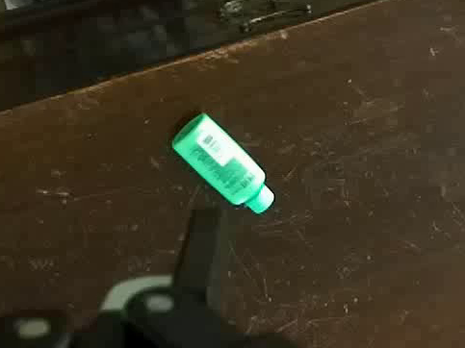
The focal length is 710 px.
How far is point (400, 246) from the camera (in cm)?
67.7
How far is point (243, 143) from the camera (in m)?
0.602
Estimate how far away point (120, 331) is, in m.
0.114
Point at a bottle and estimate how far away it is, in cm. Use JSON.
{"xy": [202, 143], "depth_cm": 56.8}
